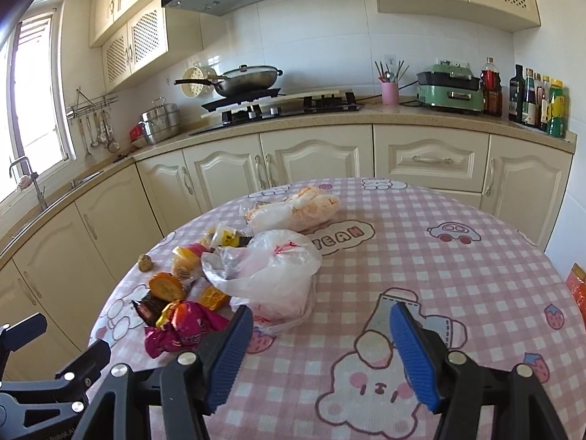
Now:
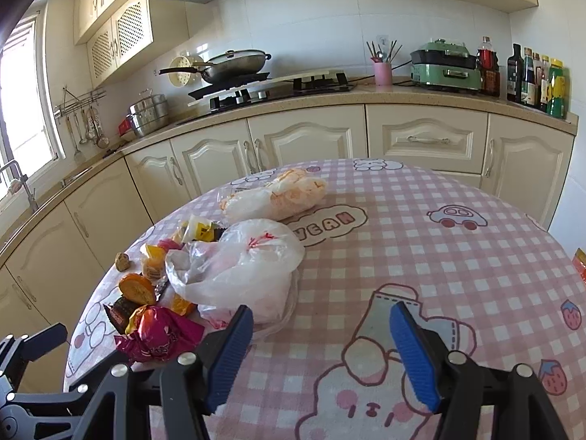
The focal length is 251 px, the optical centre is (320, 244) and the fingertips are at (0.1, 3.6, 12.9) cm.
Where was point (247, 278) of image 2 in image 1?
[278, 277]
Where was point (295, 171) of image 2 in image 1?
[312, 189]
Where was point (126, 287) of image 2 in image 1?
[156, 285]
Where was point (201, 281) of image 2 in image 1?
[239, 278]
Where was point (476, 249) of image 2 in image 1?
[470, 260]
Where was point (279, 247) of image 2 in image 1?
[302, 253]
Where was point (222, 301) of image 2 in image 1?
[257, 296]
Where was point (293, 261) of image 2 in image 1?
[314, 266]
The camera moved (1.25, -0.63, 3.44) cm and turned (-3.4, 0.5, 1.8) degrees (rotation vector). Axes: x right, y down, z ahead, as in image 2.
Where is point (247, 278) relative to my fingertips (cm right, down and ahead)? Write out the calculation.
In image 1: (278, 277)
Lens distortion: small
Corrected for the turn = (278, 277) rotated by (3.4, -0.5, -1.8) degrees = (277, 263)
Parallax in x = 277 - 247 = 30 px
Pixels from centre = 277 - 320 = -43 px
Depth = (focal length * move right - pixels from centre * move ahead) / parallax = (251 * 1.25 - (-43) * 3.44) / 30 = (313.75 - (-147.92)) / 30 = 461.67 / 30 = 15.4 cm
Right of the camera ≈ -4.7 cm
Down from the camera ≈ 2.1 cm
Offset = (right, down, depth) - fingertips = (-4.7, 2.1, 15.4) - (0.1, 3.6, 12.9) = (-4.8, -1.5, 2.5) cm
Would closing now pinch that exact spot? no
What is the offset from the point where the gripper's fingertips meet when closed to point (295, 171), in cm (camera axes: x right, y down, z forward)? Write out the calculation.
In image 1: (312, 189)
Lens distortion: small
Corrected for the turn = (312, 189) rotated by (3.4, -0.5, -1.8) degrees = (308, 173)
Parallax in x = 308 - 295 = 13 px
Pixels from centre = 308 - 320 = -12 px
Depth = (focal length * move right - pixels from centre * move ahead) / parallax = (251 * 1.25 - (-12) * 3.44) / 13 = (313.75 - (-41.28)) / 13 = 355.03 / 13 = 27.3 cm
Right of the camera ≈ -2.8 cm
Down from the camera ≈ -8.2 cm
Offset = (right, down, depth) - fingertips = (-2.8, -8.2, 27.3) - (0.1, 3.6, 12.9) = (-2.9, -11.8, 14.4) cm
Would closing now pinch that exact spot? no
